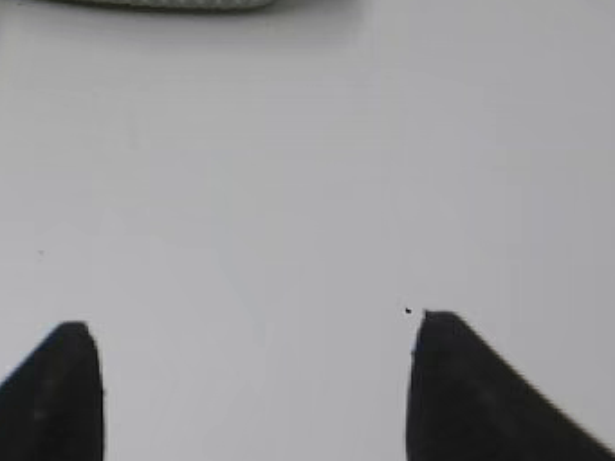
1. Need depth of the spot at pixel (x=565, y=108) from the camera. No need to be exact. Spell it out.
Forty-six centimetres.
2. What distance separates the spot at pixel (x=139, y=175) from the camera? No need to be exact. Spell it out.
Forty-two centimetres.
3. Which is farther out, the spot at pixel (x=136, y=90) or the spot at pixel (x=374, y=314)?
The spot at pixel (x=136, y=90).
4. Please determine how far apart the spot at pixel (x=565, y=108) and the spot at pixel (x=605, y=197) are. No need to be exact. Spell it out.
Six centimetres.
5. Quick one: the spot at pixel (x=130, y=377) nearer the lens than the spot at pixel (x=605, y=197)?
Yes.
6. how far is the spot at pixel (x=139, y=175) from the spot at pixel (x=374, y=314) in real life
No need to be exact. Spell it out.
Thirteen centimetres.
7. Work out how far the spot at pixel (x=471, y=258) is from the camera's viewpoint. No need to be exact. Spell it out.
Forty centimetres.
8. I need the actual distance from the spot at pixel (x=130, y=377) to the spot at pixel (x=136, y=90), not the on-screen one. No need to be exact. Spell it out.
Sixteen centimetres.
